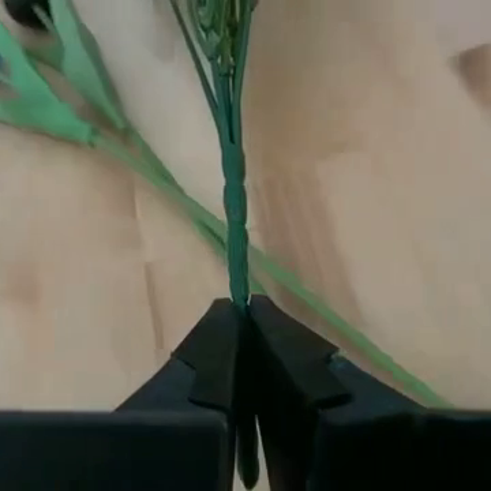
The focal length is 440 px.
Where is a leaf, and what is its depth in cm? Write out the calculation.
Position in the image: (82, 68)
Endpoints: (64, 73), (101, 58)
Span in pixels = sqrt((101 - 64)^2 + (73 - 58)^2) = 40 px
Actual span ≈ 2.0 cm
Depth = focal length * actual span / span in pixels = 440 * 2.0 / 40 = 22.0 cm
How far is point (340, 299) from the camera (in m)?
0.150
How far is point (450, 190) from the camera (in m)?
0.156
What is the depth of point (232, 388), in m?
0.066
